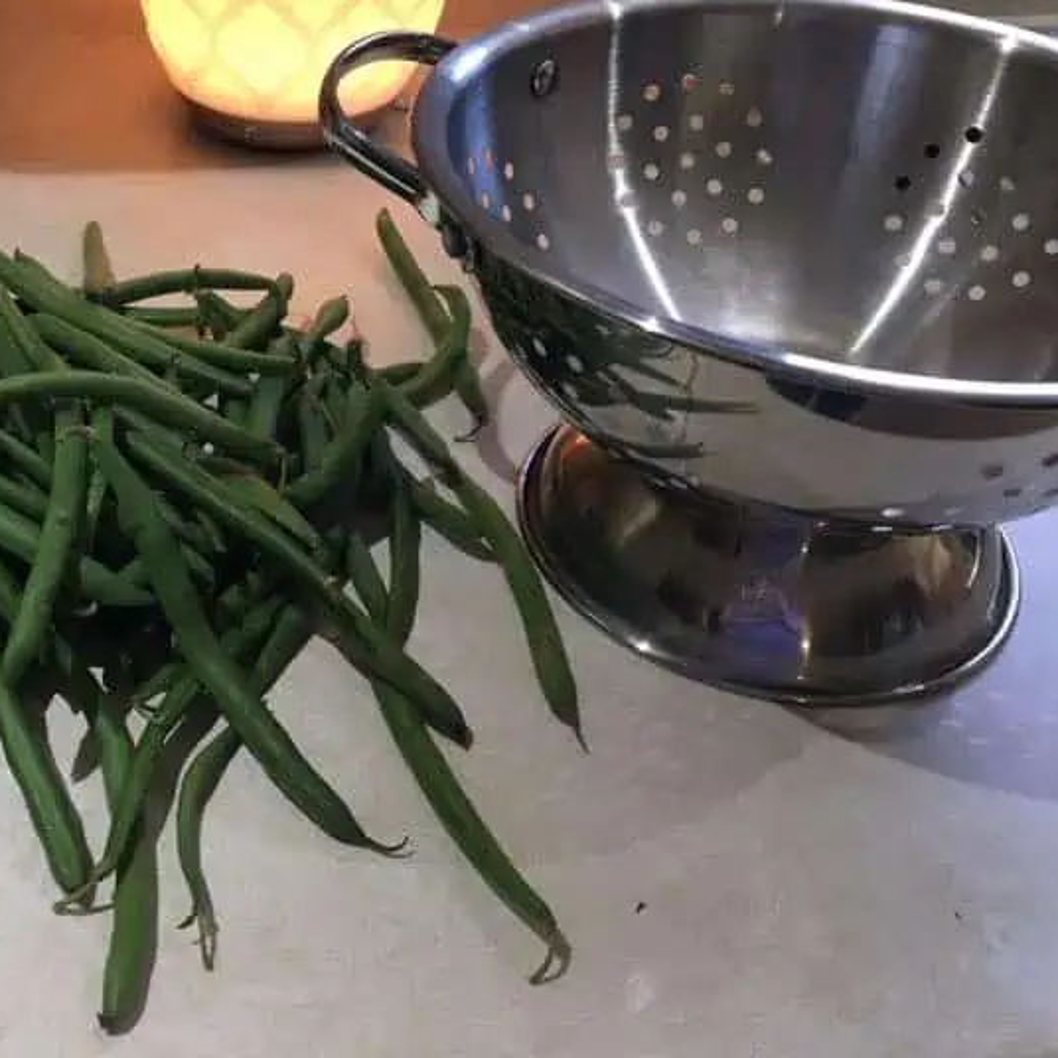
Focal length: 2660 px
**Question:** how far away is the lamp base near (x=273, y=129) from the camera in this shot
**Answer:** 92.4 centimetres

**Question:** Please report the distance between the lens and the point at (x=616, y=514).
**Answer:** 73.5 centimetres

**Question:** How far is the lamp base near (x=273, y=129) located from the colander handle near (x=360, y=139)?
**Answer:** 21.0 centimetres

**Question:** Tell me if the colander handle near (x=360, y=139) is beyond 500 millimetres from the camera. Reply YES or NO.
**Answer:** YES

